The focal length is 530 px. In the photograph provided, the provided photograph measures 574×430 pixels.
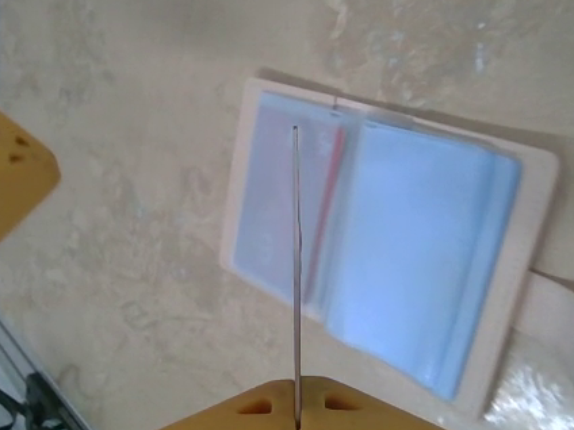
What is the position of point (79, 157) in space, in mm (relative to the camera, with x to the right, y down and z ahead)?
(-172, -48, 444)

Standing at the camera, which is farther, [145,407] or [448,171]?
[145,407]

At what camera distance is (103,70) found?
1.314ft

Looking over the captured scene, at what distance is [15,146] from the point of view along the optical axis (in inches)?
8.20

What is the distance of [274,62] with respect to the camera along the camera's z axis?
26.7 centimetres

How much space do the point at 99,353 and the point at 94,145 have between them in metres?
0.17

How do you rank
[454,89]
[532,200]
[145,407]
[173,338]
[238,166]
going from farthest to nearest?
[145,407]
[173,338]
[238,166]
[454,89]
[532,200]

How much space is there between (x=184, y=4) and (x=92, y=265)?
0.23 metres

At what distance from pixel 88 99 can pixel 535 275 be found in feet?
1.18

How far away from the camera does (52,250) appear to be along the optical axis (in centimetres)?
50.3

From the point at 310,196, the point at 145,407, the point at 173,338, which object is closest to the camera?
the point at 310,196

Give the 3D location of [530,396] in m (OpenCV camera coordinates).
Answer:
(0.086, 0.064, 0.186)

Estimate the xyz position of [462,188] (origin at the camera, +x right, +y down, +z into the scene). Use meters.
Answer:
(0.064, -0.010, 0.192)

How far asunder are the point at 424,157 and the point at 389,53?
4.8cm

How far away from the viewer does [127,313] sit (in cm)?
40.0

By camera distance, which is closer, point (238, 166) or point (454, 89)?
point (454, 89)

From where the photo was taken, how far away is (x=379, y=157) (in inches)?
8.63

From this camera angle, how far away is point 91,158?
16.83 inches

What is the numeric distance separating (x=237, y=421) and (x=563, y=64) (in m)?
0.16

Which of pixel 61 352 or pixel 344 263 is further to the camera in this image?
pixel 61 352

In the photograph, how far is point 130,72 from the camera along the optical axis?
372 mm

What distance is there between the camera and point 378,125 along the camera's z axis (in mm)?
218

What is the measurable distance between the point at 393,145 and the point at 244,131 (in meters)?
0.10
